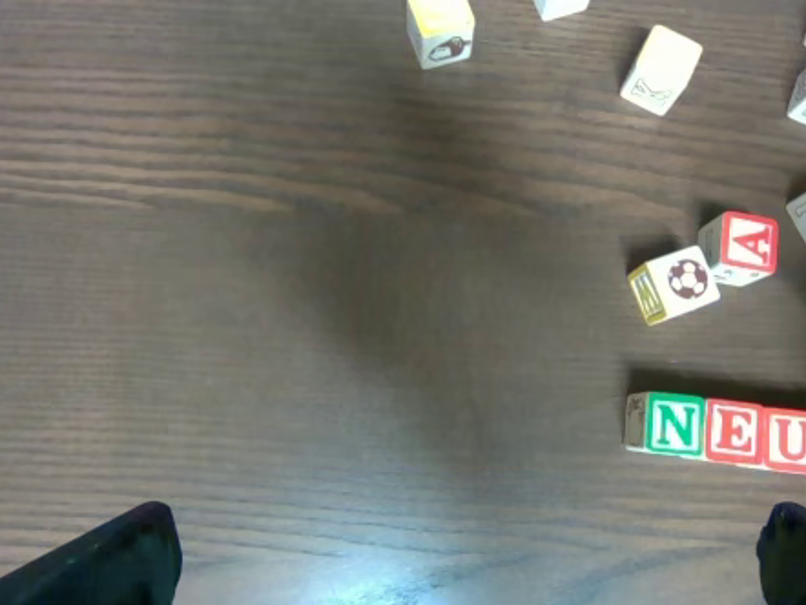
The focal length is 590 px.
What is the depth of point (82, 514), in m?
0.290
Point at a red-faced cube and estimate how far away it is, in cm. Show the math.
Location: (794, 429)
Edges: (794, 410), (794, 472)
Size in the image = 472 − 410 = 62 px
Actual size ≈ 3.0 cm
Distance = focal length × actual size / size in the image = 590 × 3.0 / 62 = 28.5 cm
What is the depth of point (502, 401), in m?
0.313
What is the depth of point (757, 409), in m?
0.291
